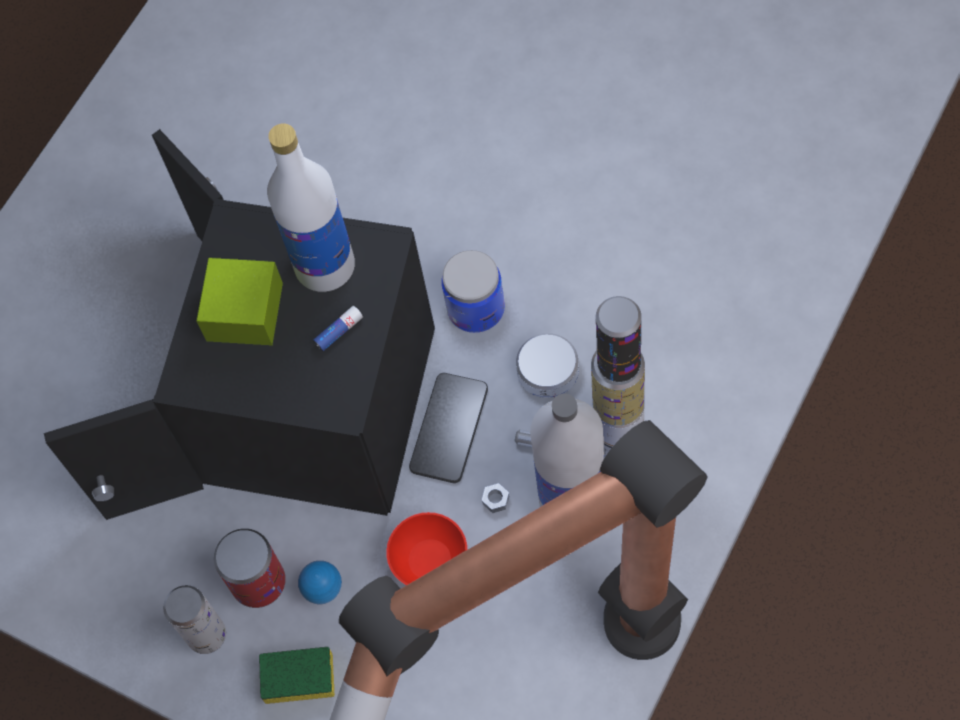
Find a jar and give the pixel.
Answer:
(473, 291)

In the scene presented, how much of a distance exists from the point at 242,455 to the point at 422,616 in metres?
0.475

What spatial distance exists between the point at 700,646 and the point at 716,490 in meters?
0.746

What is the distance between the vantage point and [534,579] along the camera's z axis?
2304 mm

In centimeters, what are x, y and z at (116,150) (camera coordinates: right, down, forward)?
(-54.1, -31.2, 263.3)

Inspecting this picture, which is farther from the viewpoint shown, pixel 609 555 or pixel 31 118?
pixel 31 118

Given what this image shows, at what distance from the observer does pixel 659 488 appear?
1767 millimetres

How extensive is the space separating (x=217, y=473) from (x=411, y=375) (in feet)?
0.943

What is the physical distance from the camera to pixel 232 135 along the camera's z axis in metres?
2.629

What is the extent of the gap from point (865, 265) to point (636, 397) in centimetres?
47.1

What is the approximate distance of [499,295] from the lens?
2.405 meters

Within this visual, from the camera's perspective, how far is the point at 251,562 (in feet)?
7.305

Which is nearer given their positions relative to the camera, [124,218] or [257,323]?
[257,323]

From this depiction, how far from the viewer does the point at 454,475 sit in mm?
2365

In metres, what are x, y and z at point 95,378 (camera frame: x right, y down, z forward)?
(-0.538, 0.026, 2.476)

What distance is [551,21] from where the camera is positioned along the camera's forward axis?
2.672m

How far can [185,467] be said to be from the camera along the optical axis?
2.312 metres

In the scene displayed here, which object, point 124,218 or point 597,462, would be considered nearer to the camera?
point 597,462

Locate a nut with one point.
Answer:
(492, 491)
